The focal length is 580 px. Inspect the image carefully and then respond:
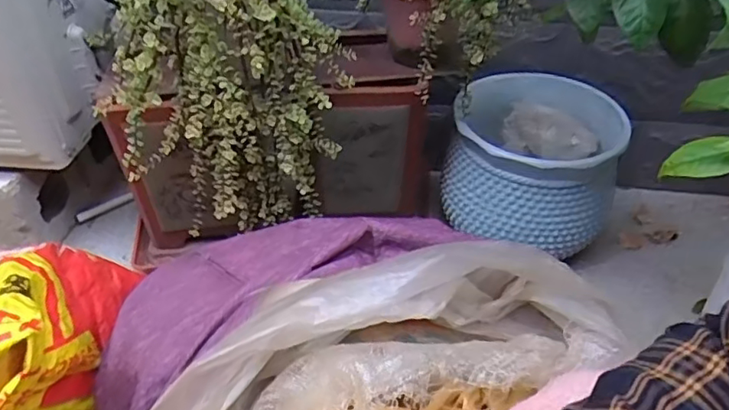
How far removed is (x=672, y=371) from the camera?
299mm

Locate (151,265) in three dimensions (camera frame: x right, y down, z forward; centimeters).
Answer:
(-40.1, 11.3, 108.4)

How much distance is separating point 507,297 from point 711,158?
10.38 inches

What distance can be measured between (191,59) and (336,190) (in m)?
0.41

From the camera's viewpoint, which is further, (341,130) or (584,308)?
(341,130)

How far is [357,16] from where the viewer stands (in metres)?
1.12

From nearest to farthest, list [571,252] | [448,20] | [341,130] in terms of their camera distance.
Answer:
[448,20]
[341,130]
[571,252]

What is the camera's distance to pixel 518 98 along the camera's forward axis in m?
1.16

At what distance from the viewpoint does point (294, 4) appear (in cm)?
76.3

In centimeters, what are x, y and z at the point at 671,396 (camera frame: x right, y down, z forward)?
(15.3, 9.5, 28.5)

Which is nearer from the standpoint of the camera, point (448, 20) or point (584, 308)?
point (584, 308)

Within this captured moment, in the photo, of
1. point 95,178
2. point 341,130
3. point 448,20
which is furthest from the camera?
point 95,178

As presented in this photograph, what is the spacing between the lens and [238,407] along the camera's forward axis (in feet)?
1.66

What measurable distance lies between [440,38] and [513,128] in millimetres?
360

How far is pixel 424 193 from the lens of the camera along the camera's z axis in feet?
4.45

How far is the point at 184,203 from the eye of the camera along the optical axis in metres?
1.02

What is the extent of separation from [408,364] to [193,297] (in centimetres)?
27.9

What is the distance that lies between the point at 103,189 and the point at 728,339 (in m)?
1.22

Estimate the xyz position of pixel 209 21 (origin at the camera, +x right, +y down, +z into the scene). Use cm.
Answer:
(-19.5, -23.0, 72.6)

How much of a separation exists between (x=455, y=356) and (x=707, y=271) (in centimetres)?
91.8

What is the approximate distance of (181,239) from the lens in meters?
1.08

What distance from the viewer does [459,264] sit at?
488 millimetres

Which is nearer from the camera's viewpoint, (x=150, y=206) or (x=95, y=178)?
(x=150, y=206)
